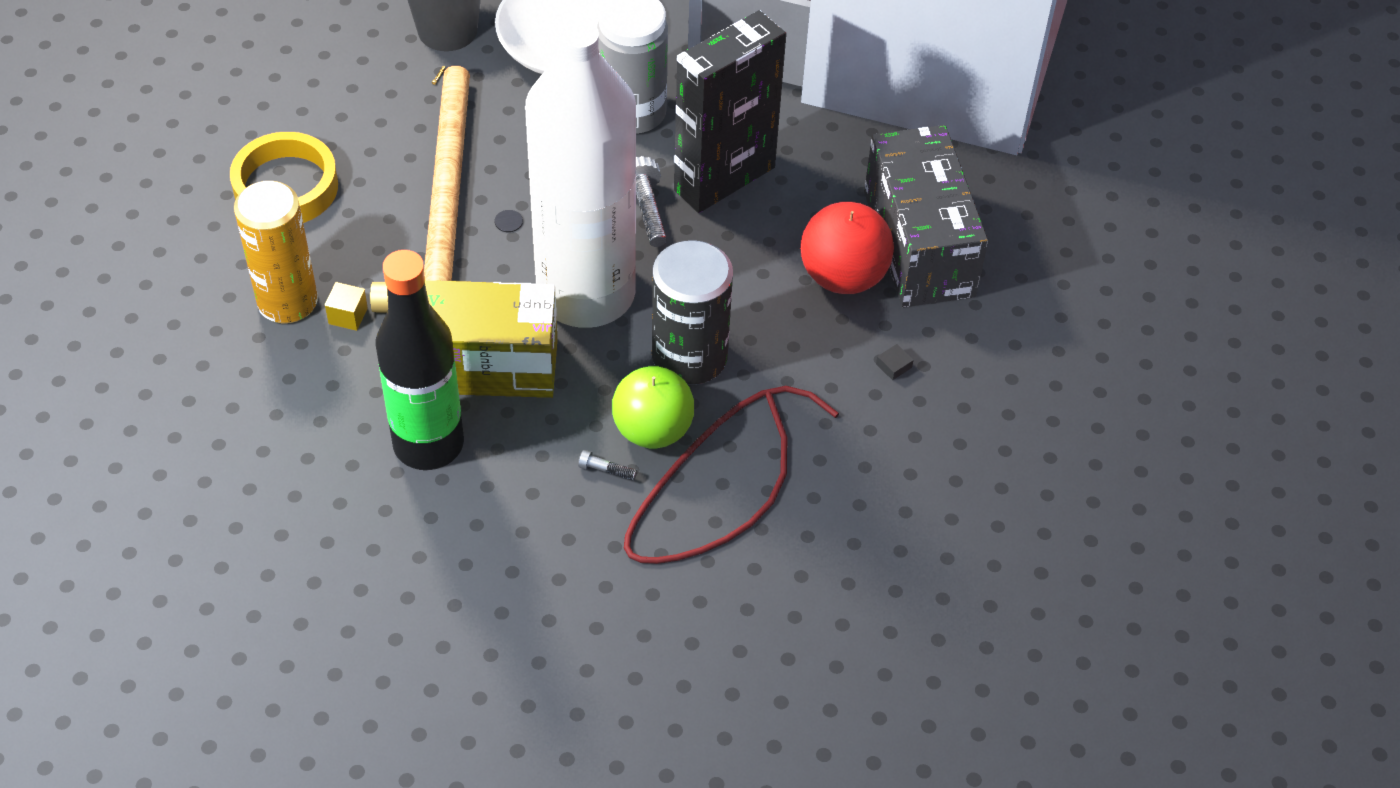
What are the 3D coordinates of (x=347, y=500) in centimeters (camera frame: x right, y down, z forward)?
(-29.0, 8.8, 165.9)

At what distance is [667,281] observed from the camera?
5.405ft

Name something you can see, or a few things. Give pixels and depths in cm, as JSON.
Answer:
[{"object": "can", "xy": [691, 310], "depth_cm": 164.9}, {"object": "box", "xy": [500, 335], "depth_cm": 166.9}]

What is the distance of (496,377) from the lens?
1.70 metres

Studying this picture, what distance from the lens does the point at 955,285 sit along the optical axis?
1.78m

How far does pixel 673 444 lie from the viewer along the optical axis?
170.1 cm

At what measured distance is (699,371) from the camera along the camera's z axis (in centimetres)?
171.8

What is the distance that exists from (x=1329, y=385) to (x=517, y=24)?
0.84m

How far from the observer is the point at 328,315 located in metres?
1.75

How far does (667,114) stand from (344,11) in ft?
1.14

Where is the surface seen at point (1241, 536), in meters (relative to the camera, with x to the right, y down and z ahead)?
(0.446, 0.117, 1.663)

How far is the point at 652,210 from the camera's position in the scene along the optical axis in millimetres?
1819

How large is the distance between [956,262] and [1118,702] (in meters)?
0.41

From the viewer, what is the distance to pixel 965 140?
191.2cm

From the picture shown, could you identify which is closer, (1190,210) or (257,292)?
(257,292)

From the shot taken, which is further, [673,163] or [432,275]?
[673,163]

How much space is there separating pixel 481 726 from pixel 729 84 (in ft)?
1.94
